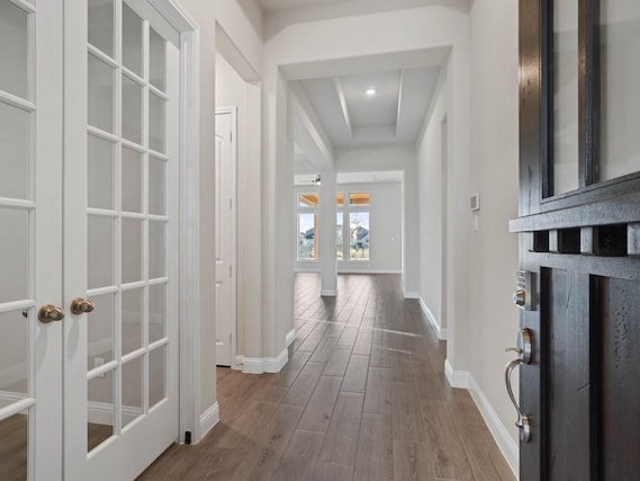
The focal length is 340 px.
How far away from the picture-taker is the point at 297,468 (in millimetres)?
1739

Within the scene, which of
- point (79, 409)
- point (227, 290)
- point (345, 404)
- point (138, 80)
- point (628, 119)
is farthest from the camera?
point (227, 290)

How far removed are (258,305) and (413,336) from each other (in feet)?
6.85

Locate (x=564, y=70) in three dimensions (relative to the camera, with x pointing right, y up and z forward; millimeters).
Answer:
(511, 356, 723)

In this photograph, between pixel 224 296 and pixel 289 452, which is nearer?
pixel 289 452

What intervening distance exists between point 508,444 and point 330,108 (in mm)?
4397

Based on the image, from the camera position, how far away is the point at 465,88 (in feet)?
8.75

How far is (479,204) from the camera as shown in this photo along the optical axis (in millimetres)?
2407

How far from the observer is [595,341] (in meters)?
0.59

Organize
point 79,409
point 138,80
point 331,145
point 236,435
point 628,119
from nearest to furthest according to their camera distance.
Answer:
point 628,119
point 79,409
point 138,80
point 236,435
point 331,145

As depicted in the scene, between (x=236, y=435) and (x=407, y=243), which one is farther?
(x=407, y=243)

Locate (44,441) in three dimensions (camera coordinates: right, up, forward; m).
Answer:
(-0.96, -0.70, 1.17)

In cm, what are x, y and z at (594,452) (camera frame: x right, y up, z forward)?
(47, -36, 59)

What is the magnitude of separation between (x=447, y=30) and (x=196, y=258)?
8.39 ft

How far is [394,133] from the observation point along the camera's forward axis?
6.27 meters

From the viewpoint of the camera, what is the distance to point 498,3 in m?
2.01

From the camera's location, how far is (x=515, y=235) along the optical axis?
1.82m

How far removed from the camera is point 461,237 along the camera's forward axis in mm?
2735

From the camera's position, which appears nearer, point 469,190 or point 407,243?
point 469,190

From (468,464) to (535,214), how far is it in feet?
5.30

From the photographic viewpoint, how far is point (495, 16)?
6.81ft

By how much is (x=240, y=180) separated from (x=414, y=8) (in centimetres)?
198

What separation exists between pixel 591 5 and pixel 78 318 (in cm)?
173
